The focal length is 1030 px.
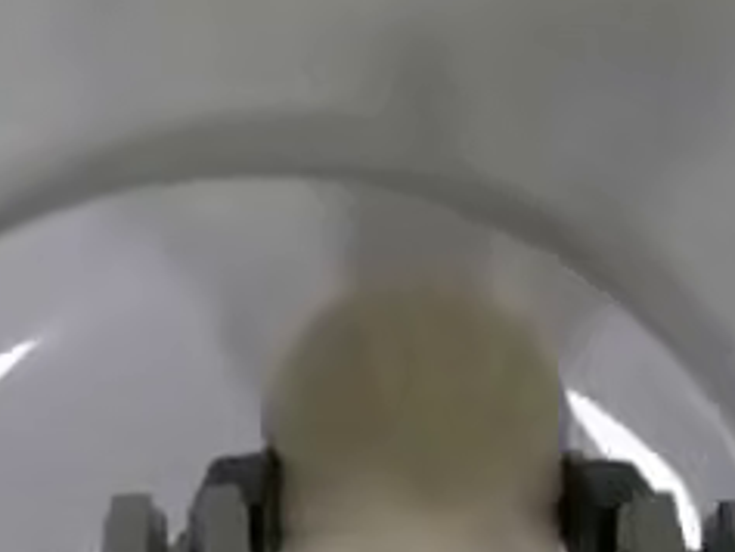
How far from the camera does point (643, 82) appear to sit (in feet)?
1.040

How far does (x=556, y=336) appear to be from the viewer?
0.294m

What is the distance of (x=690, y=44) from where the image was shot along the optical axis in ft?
1.046

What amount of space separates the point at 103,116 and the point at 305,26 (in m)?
0.066

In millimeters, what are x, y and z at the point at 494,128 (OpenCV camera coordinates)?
(39, -45, 313)

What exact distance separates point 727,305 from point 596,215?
0.049m

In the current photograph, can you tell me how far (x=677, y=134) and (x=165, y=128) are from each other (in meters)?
0.157

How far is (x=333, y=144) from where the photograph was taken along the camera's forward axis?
30.9 cm

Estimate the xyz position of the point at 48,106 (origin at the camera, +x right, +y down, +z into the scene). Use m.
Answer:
(-0.095, -0.050, 0.304)

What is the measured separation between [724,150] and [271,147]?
14.0cm

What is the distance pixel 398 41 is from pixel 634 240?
9.4 cm

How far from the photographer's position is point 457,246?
0.946 ft

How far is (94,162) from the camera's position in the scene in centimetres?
30.4

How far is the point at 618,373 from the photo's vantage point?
29.4cm

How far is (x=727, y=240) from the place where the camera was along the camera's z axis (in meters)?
0.316

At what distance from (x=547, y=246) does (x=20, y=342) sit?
0.509 feet

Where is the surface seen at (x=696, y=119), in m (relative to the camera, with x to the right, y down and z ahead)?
(0.102, -0.049, 0.318)

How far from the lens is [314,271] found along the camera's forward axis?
0.291 metres
